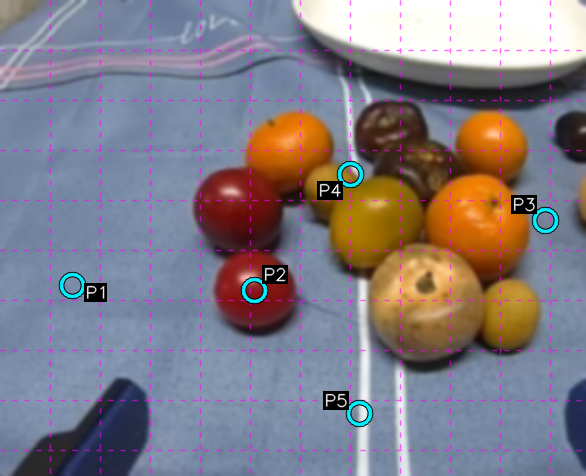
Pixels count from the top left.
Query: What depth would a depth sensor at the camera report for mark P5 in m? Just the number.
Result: 0.176
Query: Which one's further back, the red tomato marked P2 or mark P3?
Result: mark P3
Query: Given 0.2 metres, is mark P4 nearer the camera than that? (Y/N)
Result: N
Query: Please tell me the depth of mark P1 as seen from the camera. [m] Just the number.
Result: 0.232
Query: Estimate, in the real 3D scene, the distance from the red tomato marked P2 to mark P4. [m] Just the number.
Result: 0.078
